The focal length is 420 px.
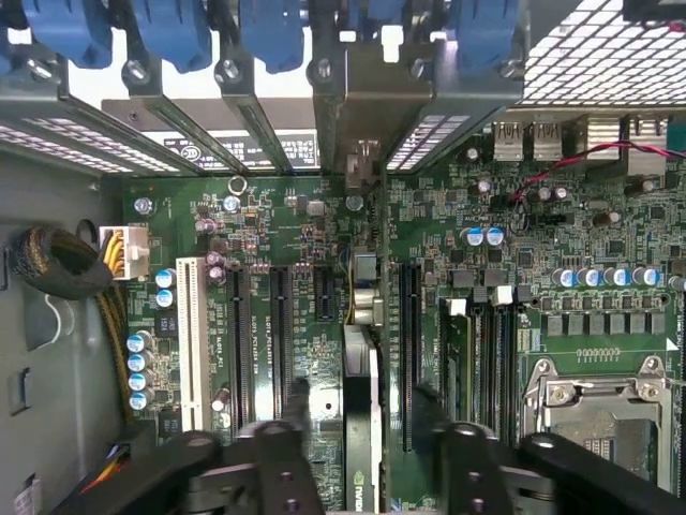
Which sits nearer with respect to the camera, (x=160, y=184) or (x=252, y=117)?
(x=252, y=117)

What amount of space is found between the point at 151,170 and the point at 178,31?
114 mm

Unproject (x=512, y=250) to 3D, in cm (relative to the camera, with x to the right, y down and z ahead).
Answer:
(8.3, -0.6, 20.5)

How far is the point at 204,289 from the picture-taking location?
0.197 metres

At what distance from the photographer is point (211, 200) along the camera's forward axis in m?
0.200

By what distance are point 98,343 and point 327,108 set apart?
0.154 m

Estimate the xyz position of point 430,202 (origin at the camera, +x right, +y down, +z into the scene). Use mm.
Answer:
(43, -29, 204)

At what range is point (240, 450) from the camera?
97 millimetres

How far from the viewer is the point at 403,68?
0.093 m

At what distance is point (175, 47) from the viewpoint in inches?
3.26

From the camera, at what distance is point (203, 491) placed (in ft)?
0.278

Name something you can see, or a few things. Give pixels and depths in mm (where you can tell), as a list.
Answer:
- blue latches (273, 32): 82 mm
- green motherboard (291, 247): 203 mm
- gpu (363, 398)

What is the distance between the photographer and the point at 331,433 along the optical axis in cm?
20.6

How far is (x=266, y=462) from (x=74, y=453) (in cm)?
12.8

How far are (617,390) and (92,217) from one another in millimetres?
263

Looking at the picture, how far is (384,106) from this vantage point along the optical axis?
10.0cm

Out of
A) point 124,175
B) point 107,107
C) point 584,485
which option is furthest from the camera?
point 124,175

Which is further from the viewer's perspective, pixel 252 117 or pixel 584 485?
pixel 252 117
